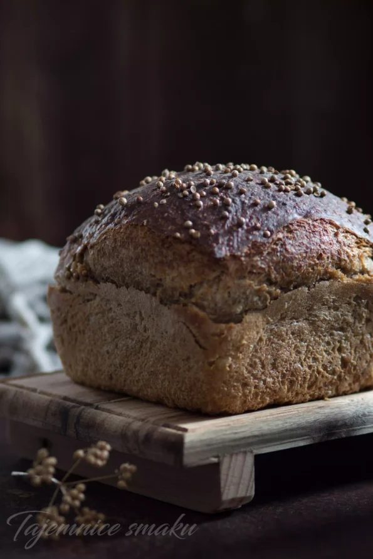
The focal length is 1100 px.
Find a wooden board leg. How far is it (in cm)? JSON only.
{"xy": [151, 473], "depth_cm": 62.9}
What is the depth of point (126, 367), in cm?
67.7
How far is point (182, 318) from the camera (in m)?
0.624
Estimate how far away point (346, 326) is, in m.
0.677
